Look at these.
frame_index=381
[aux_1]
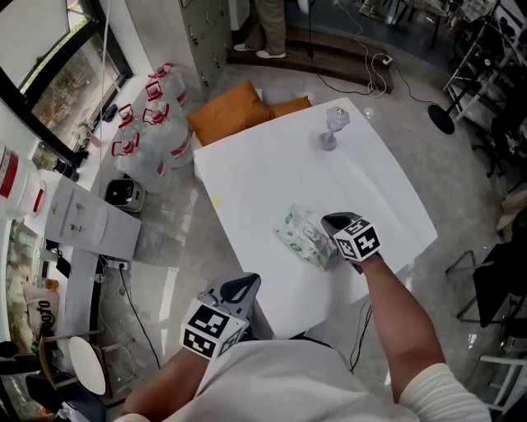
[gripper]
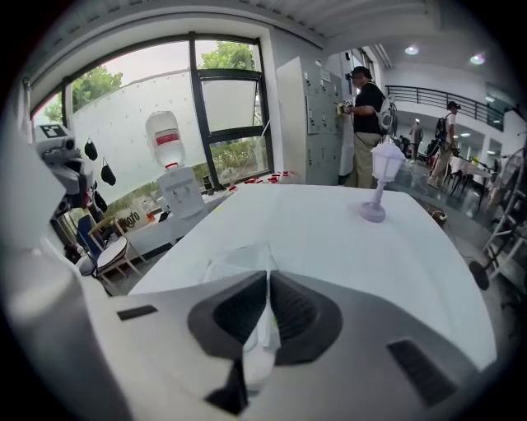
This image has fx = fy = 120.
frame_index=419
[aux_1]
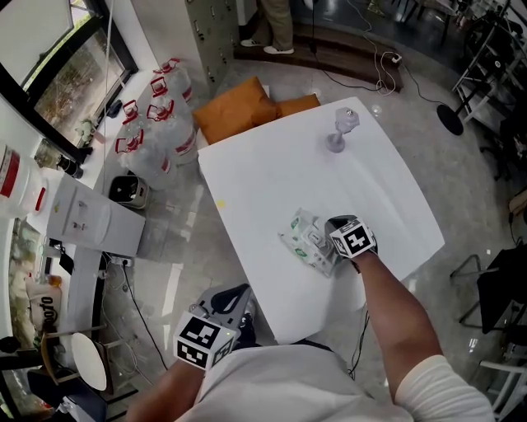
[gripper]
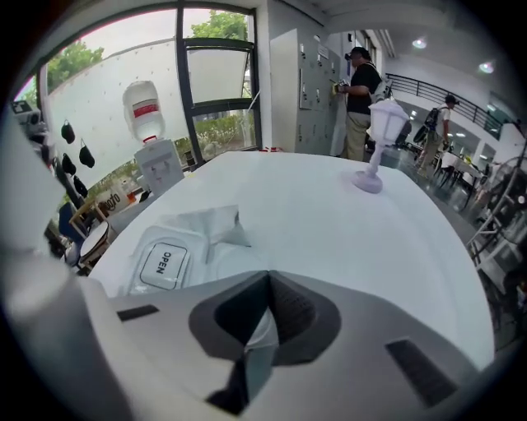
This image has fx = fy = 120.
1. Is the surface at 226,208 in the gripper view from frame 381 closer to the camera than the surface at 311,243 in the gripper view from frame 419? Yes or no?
no
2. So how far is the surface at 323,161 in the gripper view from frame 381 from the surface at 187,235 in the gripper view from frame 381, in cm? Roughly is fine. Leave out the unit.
172
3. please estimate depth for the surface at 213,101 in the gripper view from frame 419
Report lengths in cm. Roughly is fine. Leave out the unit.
111
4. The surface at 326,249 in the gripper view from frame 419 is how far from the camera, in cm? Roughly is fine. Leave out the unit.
13
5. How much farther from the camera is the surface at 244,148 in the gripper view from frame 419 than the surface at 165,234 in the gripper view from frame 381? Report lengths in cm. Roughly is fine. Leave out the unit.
60
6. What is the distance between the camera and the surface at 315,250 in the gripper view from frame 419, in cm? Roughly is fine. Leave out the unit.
14
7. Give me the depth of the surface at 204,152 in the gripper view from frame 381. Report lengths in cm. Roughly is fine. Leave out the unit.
133
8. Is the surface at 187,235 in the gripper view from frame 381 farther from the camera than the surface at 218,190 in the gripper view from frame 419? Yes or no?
yes
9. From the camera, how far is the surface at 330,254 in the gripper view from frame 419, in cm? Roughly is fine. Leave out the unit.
13
